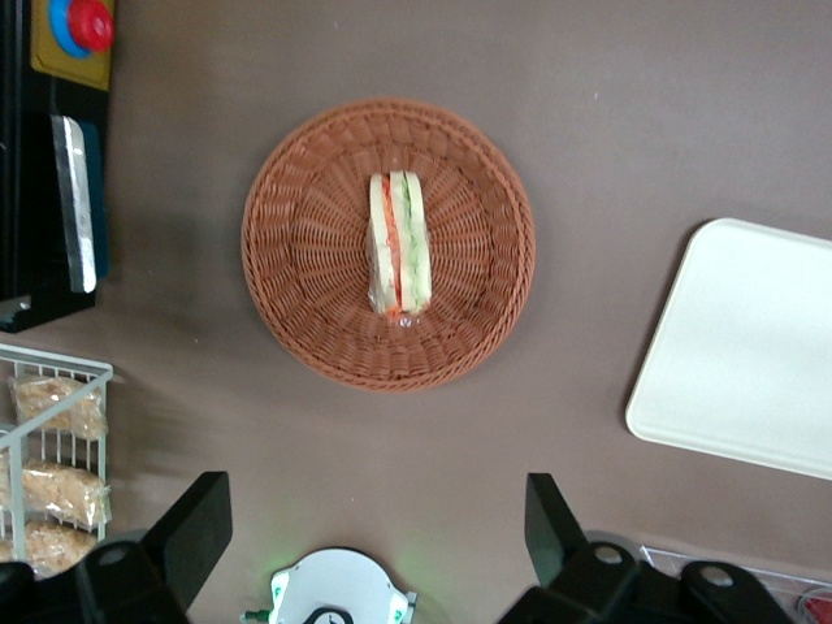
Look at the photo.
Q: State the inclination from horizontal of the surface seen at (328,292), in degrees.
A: 2 deg.
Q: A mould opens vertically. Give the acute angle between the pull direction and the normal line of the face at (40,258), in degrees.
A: 90 deg.
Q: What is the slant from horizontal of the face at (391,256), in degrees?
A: 30 deg.
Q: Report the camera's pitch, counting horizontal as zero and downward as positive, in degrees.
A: 74 deg.
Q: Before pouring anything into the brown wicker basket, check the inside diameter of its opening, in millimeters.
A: 275 mm.
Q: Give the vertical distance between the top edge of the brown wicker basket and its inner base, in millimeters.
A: 45 mm.
